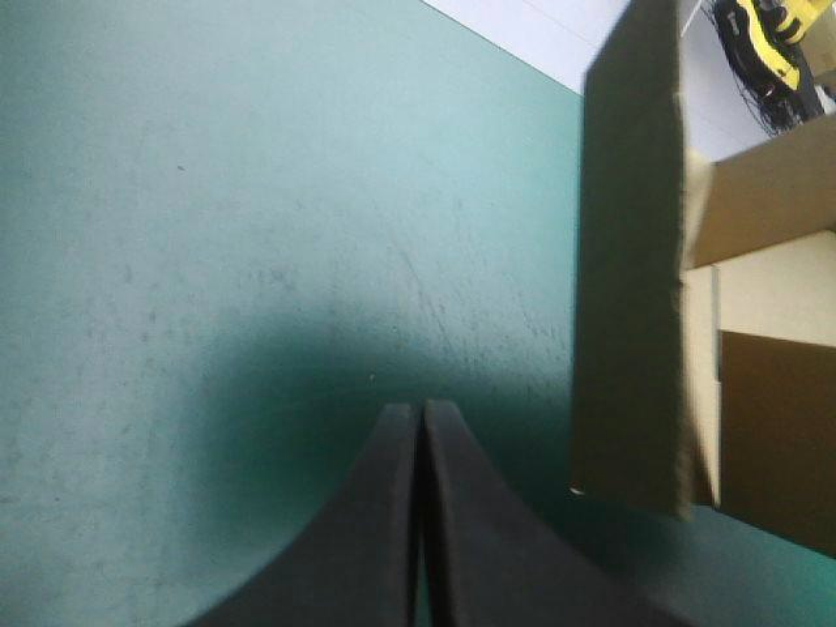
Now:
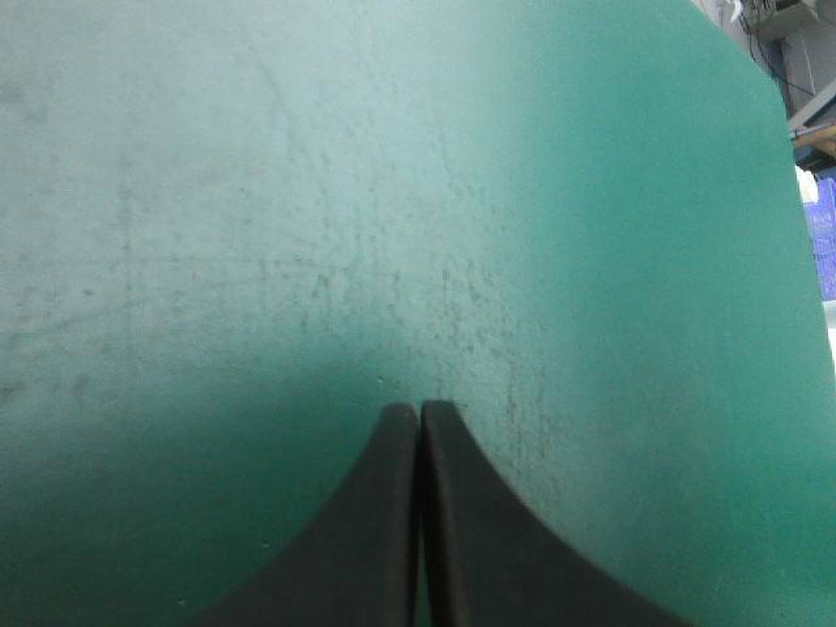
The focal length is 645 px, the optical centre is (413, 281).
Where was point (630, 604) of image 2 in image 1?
on the gripper
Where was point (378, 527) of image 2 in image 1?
on the gripper
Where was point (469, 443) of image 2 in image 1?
on the gripper
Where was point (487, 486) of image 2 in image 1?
on the gripper
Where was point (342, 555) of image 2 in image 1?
on the gripper
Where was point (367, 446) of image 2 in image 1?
on the gripper
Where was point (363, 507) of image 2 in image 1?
on the gripper
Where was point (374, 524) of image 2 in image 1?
on the gripper
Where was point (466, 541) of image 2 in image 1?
on the gripper
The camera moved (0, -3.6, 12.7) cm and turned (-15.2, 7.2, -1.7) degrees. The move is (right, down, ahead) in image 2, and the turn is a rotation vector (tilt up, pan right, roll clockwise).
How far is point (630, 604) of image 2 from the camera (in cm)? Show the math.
In image 1: it moves with the camera, so can't triangulate
Depth: about 6.0 cm
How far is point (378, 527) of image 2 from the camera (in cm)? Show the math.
In image 1: it moves with the camera, so can't triangulate
Depth: about 7.7 cm
